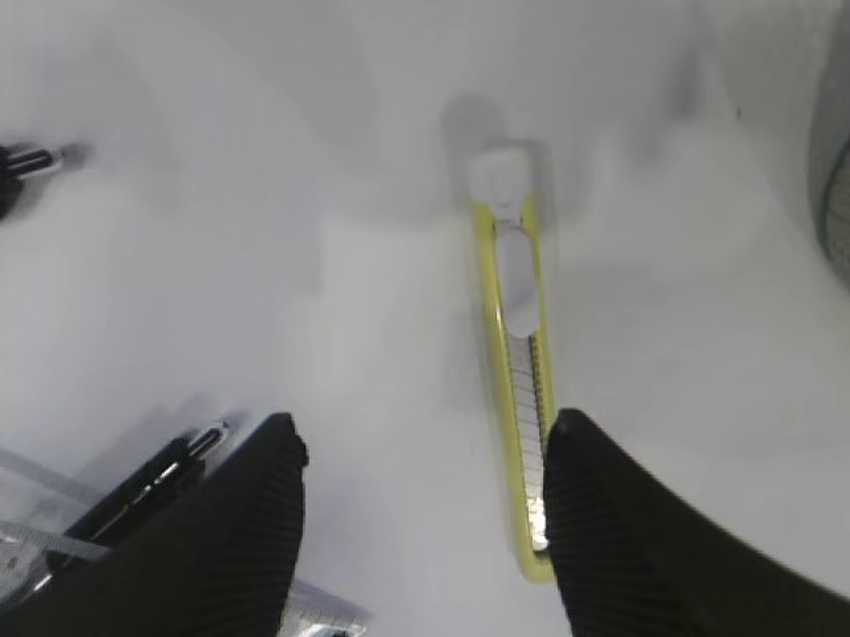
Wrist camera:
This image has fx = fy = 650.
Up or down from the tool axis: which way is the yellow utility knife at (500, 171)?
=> In the tool frame, the vertical direction toward the yellow utility knife at (500, 171) is up.
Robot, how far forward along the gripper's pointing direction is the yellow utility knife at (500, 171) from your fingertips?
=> The yellow utility knife at (500, 171) is 5.2 centimetres ahead.
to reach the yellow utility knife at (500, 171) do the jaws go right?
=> yes
